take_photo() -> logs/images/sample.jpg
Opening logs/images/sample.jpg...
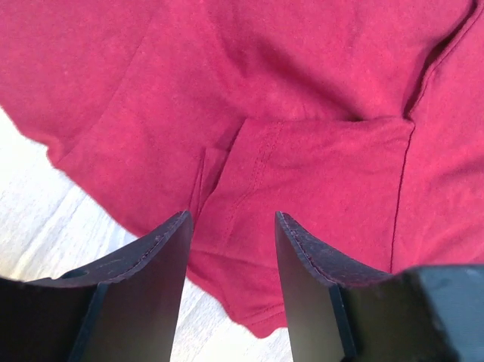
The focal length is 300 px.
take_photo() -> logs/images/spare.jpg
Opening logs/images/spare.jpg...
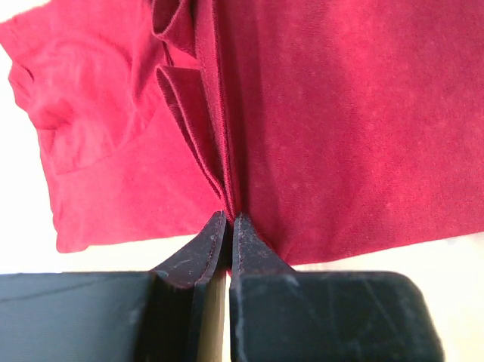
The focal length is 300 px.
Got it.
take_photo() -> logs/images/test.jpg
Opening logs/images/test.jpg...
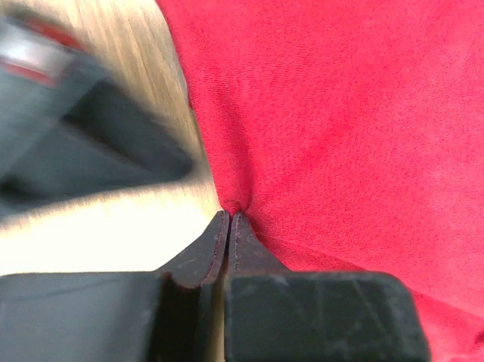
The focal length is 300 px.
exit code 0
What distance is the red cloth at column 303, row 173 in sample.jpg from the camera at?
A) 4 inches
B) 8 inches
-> B
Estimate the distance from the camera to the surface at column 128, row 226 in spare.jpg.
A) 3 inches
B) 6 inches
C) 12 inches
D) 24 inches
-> C
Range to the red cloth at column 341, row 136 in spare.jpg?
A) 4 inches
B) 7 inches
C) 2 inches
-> B
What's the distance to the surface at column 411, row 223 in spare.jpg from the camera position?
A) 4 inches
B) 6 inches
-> B
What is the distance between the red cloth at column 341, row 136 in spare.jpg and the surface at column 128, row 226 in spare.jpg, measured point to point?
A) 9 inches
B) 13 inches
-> A
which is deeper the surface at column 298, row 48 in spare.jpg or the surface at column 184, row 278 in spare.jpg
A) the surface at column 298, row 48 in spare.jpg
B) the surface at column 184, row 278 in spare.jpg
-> A
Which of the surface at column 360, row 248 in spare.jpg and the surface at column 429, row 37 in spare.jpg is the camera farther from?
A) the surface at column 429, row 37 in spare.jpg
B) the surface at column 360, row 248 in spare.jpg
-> B
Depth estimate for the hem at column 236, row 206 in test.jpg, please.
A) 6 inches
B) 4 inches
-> A
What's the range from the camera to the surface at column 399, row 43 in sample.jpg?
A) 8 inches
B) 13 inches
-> A
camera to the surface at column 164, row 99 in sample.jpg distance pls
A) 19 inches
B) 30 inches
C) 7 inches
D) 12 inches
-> C
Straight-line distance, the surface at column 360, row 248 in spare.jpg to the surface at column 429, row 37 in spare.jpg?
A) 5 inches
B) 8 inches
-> A
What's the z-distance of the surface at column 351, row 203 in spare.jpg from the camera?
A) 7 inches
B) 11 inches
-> A
